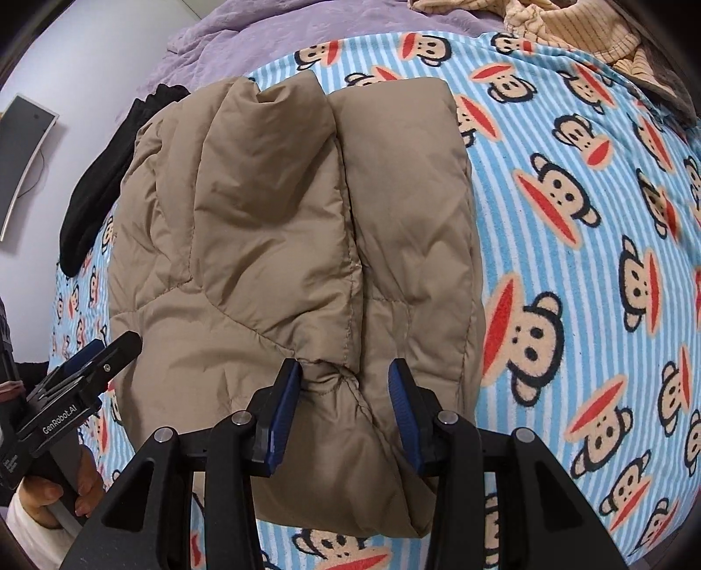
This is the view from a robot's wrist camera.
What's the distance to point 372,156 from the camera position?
11.3 cm
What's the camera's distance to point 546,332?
15.9 cm
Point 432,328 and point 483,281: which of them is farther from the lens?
point 483,281
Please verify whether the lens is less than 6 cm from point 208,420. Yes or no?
no
